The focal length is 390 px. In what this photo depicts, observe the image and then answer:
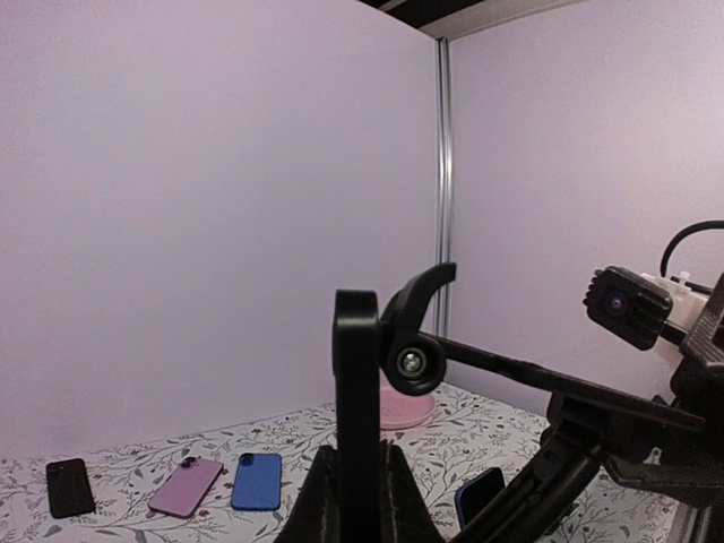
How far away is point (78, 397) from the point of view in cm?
50.9

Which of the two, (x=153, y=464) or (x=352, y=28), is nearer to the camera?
(x=153, y=464)

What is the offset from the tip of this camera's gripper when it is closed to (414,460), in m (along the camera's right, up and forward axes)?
(0.095, -0.279, 0.501)

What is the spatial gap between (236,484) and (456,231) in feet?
2.539

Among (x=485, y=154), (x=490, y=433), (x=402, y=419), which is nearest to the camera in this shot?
(x=490, y=433)

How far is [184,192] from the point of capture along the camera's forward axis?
0.611 metres

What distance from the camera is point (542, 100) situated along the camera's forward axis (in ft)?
2.449

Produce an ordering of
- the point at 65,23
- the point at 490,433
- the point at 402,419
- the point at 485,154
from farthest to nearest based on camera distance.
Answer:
the point at 485,154
the point at 402,419
the point at 490,433
the point at 65,23

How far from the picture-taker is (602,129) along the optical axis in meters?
0.640

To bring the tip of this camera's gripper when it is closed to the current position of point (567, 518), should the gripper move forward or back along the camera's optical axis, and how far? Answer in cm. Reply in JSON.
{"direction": "forward", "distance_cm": 31.0}

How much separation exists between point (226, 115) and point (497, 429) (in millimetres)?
793

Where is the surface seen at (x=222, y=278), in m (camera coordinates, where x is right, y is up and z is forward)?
(-0.245, -0.023, 0.666)

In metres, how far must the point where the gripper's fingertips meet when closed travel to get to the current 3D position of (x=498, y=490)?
0.326

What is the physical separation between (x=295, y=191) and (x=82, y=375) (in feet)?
1.717

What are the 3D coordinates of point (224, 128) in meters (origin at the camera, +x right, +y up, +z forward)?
(-0.243, 0.249, 0.642)

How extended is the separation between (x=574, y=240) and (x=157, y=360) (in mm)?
834

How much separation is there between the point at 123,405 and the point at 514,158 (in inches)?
37.47

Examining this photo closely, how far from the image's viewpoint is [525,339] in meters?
0.815

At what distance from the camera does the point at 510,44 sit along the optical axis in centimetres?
79.2

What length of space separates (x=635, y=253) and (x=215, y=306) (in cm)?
79.1

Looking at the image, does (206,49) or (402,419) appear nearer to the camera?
(206,49)

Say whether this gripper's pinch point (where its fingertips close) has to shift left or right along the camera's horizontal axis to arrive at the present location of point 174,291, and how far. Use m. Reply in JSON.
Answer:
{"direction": "left", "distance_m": 0.316}

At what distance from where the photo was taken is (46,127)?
0.449 meters

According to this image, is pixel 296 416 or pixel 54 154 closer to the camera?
pixel 54 154

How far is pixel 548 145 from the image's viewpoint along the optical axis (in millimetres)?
747

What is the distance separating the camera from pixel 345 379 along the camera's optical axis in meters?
0.068

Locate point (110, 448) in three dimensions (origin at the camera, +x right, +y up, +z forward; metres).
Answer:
(-0.442, -0.325, 0.536)
